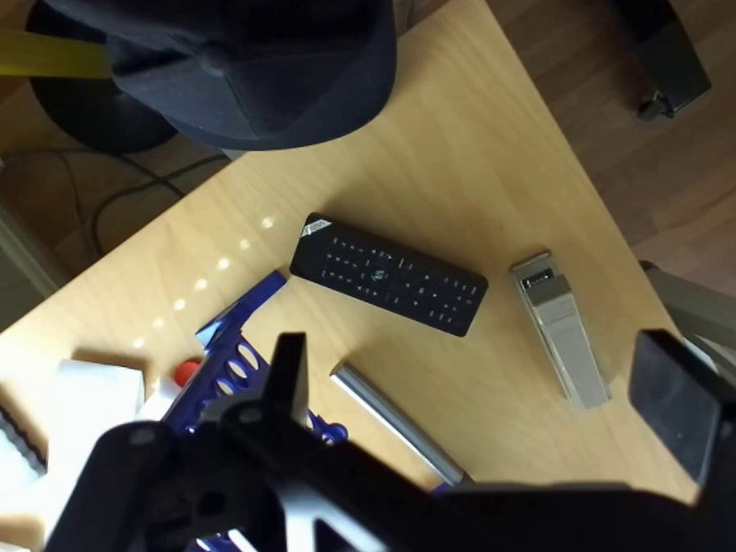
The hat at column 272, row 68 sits 30.1 cm from the camera.
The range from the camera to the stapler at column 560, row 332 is 47.6 cm.
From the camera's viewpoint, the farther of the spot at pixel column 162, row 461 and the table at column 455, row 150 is the table at column 455, row 150.
